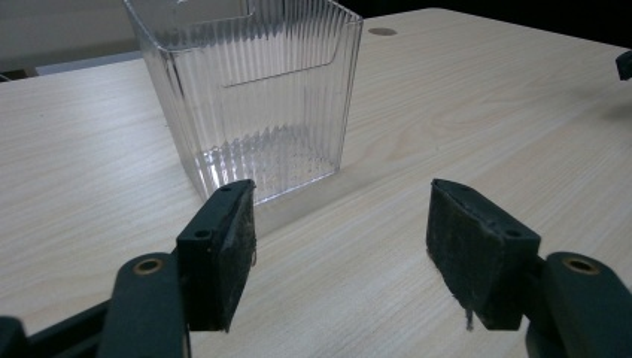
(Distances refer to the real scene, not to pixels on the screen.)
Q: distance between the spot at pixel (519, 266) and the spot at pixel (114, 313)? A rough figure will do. 8 centimetres
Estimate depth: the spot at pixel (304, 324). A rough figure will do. 15 centimetres
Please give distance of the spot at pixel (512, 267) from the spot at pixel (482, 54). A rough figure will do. 49 centimetres
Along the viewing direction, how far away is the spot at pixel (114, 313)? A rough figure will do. 5 centimetres
